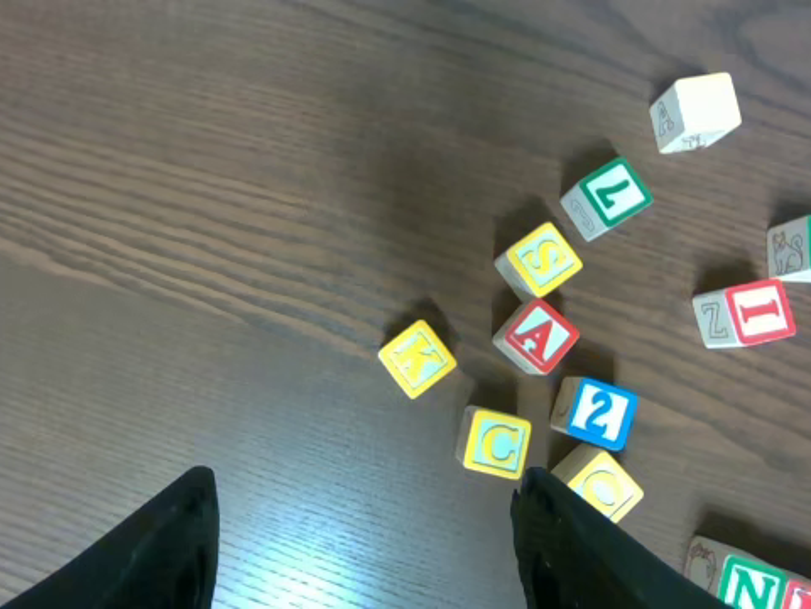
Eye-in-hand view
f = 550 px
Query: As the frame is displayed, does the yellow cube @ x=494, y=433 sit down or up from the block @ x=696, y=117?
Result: down
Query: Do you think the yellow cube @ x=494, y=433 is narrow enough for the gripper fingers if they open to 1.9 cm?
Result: no
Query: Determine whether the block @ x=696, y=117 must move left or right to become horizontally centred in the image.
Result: left
